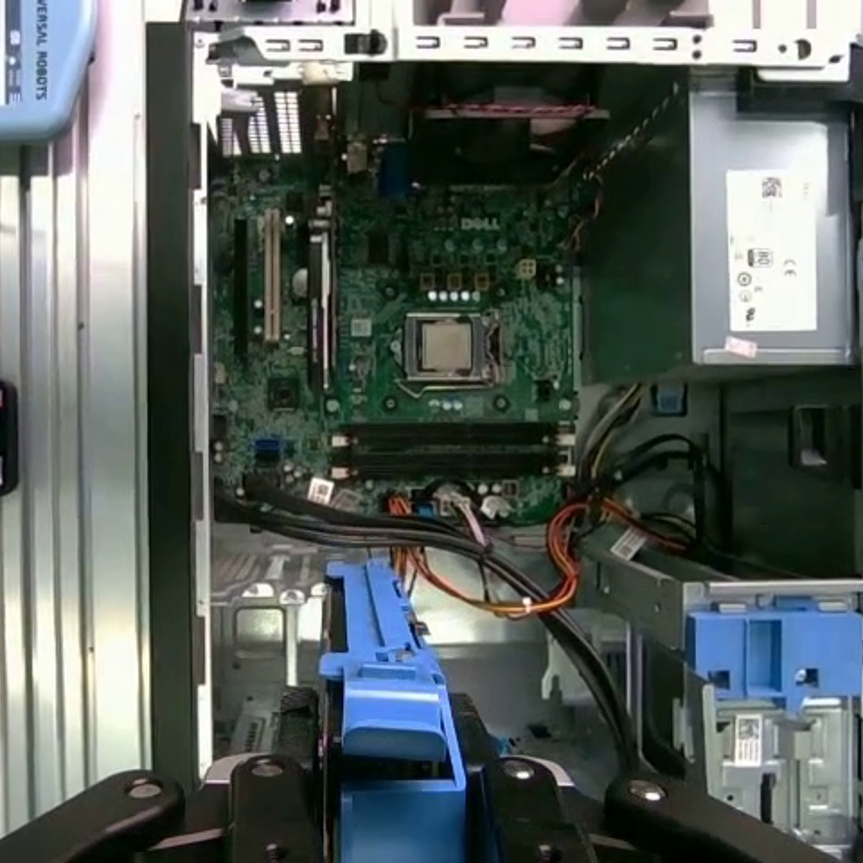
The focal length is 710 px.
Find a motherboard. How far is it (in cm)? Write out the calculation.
Location: (394, 324)
Endpoints: (387, 487), (397, 189)
Size in the image = sqrt((397 - 387)**2 + (487 - 189)**2) = 298 px
Physical size ~ 20.1 cm
Distance = focal length * physical size / size in the image = 710 * 20.1 / 298 = 47.9 cm
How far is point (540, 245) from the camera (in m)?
0.480
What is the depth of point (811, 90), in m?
0.331
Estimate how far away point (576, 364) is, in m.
0.488
